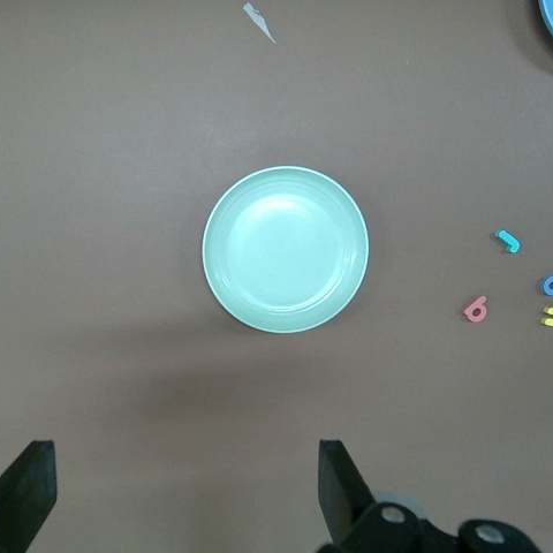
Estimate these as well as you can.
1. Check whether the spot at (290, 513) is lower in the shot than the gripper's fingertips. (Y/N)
Y
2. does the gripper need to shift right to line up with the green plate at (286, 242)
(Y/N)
Y
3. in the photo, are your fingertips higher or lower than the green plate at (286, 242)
lower
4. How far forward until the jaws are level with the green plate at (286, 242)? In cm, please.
38.7 cm
